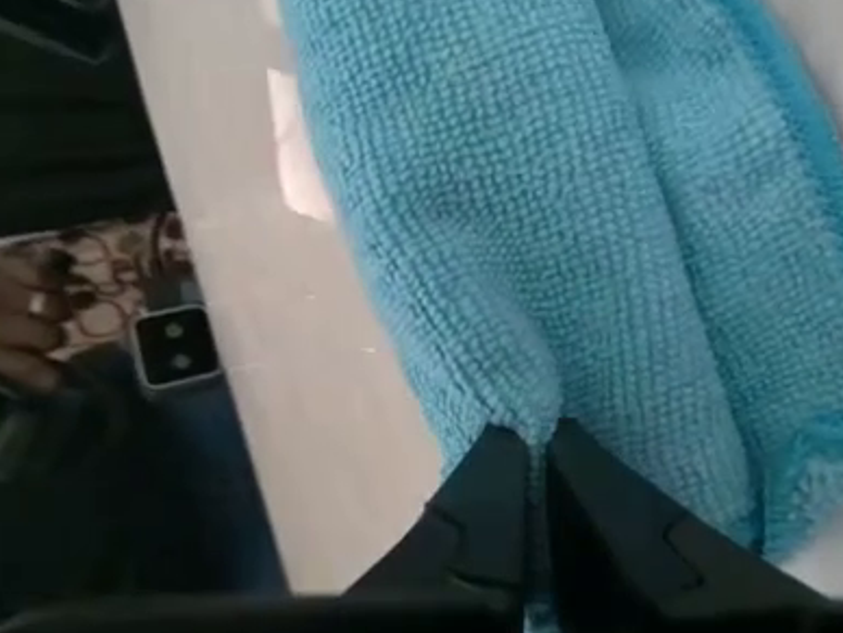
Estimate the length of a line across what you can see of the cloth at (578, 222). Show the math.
Physical size ~ 7.6 cm
Edges: (377, 304), (830, 121)
Size in the image = sqrt((830 - 377)**2 + (304 - 121)**2) = 489 px
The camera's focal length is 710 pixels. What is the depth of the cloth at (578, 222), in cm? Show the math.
Distance from the camera = focal length * physical size / size in the image = 710 * 7.6 / 489 = 11.0 cm
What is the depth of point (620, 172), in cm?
11.6
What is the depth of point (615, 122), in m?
0.12
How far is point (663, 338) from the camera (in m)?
0.11
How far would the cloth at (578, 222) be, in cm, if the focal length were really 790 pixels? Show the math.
Distance from the camera = focal length * physical size / size in the image = 790 * 7.6 / 489 = 12.3 cm
